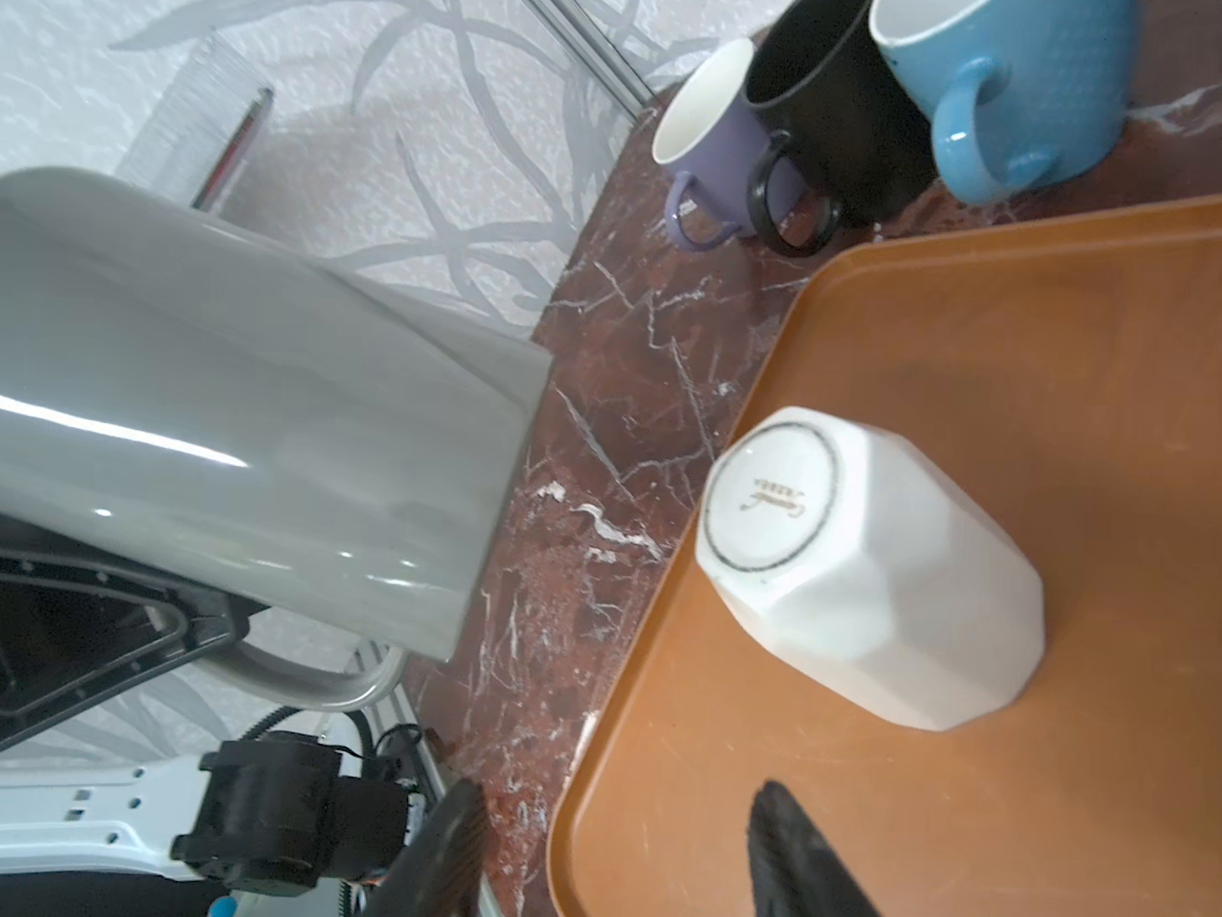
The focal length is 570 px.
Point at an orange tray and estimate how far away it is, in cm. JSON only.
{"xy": [1161, 376], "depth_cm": 20.3}
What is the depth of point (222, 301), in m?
0.112
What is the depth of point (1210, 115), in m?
0.228
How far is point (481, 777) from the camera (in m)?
0.419
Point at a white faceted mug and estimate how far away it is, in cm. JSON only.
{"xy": [860, 568], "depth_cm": 14.9}
